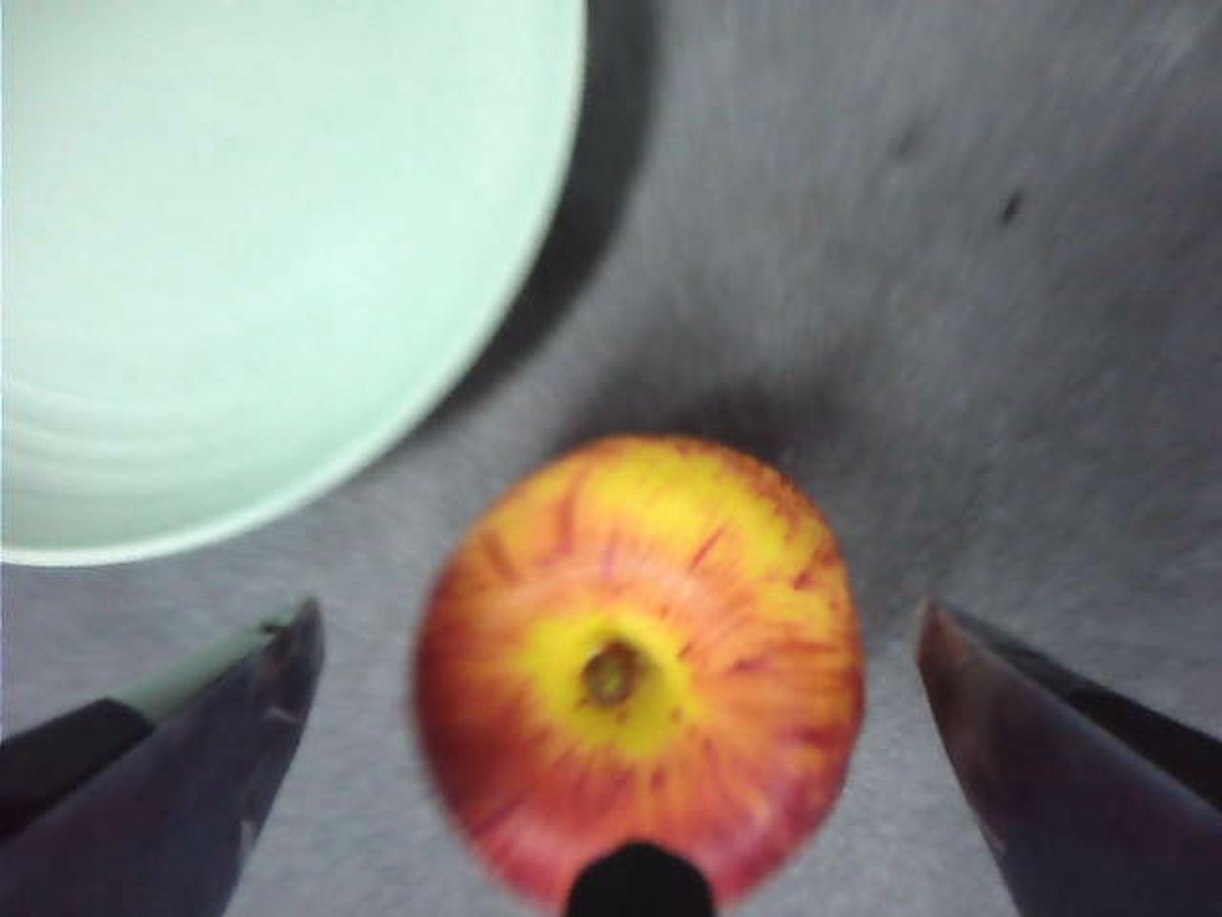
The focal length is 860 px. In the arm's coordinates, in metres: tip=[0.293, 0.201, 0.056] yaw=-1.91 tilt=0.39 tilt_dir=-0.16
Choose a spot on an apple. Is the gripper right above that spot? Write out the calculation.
Apple: at (640, 661)
Where the gripper would land: (625, 622)
Error right in the image ≈ 0.003 m
Error up in the image ≈ -0.003 m
Image right, in the arm's axes = (cos(yaw), sin(yaw)) = (cos(-1.91), sin(-1.91)) = (-0.333, -0.943)
Image up, in the arm's axes = (-sin(yaw), cos(yaw)) = (0.943, -0.333)
Move = error right * image right + error up * image up = 0.003 * (-0.333, -0.943) + (-0.003) * (0.943, -0.333) = (-0.004, -0.002) m
Goal = tip + move = (0.293, 0.201) + (-0.004, -0.002) = (0.289, 0.199) m
Distance to move = sqrt((-0.004)^2 + (-0.002)^2) = 0.004 m
Lined up (within 0.02 m)? 0.004 < 0.02, so yes
